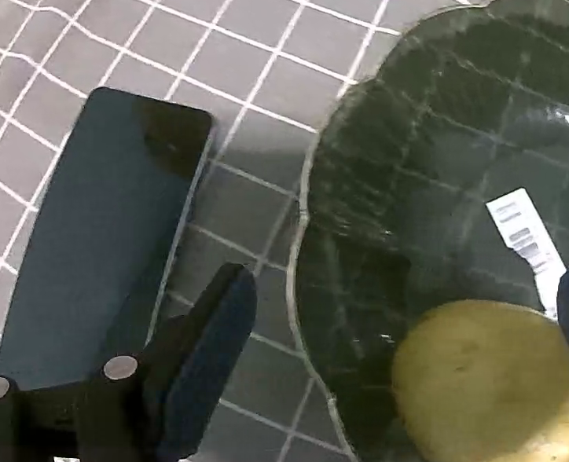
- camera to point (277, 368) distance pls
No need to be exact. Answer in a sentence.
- Relative to the camera, point (277, 368) sits at a depth of 201 millimetres.
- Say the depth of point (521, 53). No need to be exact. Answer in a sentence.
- Looking through the camera, point (521, 53) is about 198 millimetres away.
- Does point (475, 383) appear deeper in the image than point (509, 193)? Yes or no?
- No.
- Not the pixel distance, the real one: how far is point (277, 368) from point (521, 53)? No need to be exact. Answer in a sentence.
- The actual distance between point (277, 368) and point (521, 53) is close to 184 millimetres.
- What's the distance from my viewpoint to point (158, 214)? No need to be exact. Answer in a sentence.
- The z-distance from the camera to point (158, 214) is 214 millimetres.
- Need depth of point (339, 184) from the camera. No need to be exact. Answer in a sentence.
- The camera sees point (339, 184) at a depth of 187 millimetres.
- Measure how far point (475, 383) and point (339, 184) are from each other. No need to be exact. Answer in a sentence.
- The vector from point (475, 383) to point (339, 184) has a length of 91 millimetres.
